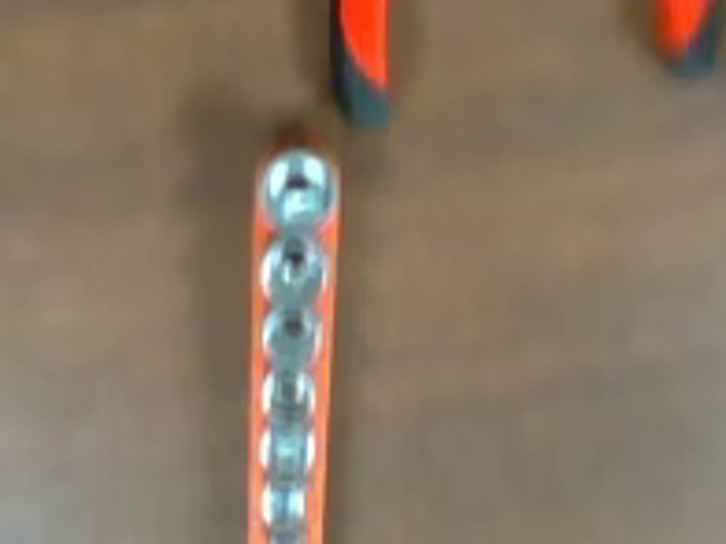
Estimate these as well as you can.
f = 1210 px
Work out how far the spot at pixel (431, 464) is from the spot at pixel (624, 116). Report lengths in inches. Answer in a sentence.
A string stretched from the spot at pixel (431, 464) to the spot at pixel (624, 116) would measure 3.6 in.
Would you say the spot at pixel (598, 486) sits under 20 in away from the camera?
yep
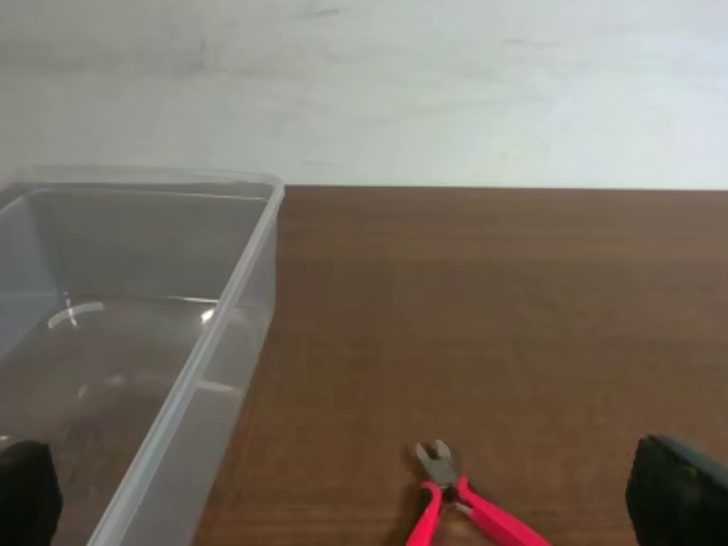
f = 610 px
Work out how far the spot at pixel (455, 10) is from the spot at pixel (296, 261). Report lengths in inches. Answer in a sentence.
A string stretched from the spot at pixel (455, 10) to the spot at pixel (296, 261) would measure 10.9 in.
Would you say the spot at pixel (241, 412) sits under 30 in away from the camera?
yep
